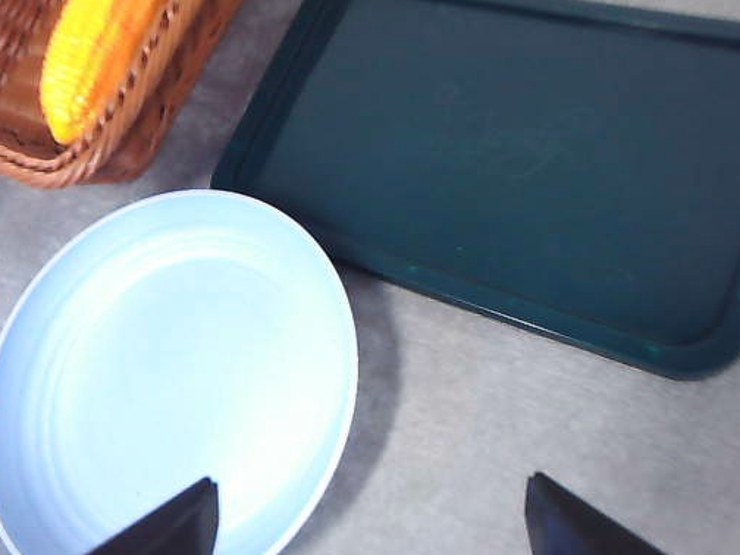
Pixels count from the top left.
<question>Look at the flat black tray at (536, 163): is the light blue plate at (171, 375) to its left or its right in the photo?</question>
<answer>Left.</answer>
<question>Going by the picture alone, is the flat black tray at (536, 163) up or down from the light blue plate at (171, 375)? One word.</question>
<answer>Up.</answer>
